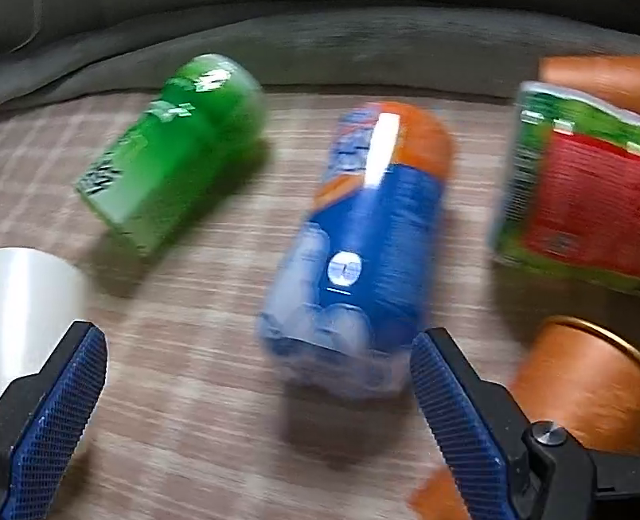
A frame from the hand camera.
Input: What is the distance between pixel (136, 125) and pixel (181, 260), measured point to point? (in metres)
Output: 0.082 metres
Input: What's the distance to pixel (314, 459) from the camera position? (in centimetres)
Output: 20.2 centimetres
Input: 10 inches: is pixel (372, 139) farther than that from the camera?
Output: no
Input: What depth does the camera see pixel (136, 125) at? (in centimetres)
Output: 25.3 centimetres
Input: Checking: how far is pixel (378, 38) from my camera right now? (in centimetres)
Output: 28.9 centimetres
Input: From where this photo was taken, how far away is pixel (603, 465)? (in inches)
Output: 3.0 inches
